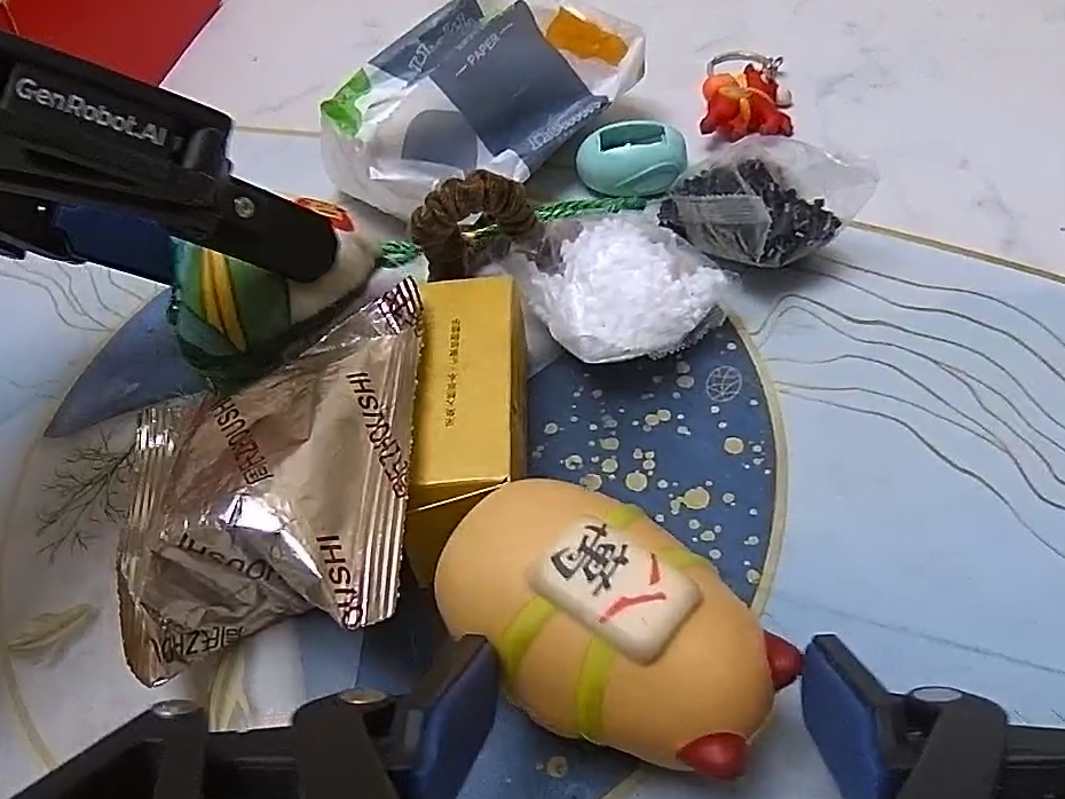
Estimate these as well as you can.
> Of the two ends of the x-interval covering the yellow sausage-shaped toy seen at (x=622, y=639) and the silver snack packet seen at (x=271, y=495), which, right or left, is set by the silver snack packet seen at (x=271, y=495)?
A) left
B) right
A) left
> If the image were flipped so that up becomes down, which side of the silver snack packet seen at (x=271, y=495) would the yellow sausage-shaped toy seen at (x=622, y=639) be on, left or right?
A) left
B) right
B) right
